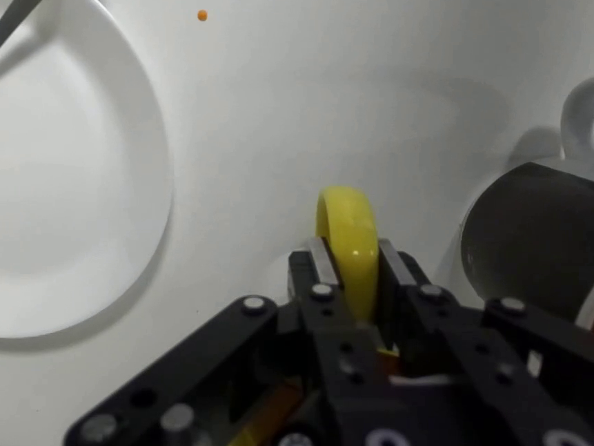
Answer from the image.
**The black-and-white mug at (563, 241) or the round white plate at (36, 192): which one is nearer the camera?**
The black-and-white mug

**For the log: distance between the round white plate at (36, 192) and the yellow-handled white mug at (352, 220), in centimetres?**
16.2 centimetres

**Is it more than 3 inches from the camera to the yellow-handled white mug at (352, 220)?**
Yes

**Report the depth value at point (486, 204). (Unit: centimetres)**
23.3 centimetres

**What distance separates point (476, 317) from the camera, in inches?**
4.9 inches

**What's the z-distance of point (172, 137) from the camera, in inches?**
8.9 inches

